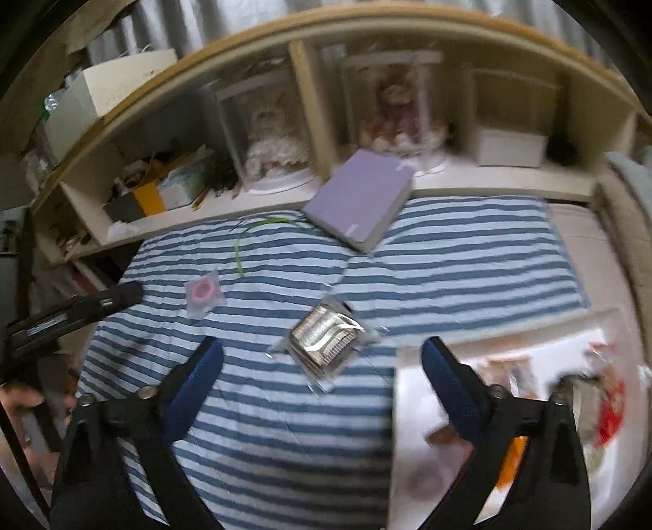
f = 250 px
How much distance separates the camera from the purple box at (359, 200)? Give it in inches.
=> about 12.0 inches
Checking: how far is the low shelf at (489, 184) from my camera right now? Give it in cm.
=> about 32.8 centimeters
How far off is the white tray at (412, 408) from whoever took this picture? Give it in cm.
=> about 18.4 centimeters
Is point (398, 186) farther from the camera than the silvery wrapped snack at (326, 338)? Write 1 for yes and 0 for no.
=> 1
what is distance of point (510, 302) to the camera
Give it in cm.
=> about 21.6 centimeters
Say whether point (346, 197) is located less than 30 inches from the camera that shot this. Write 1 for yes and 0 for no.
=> 1
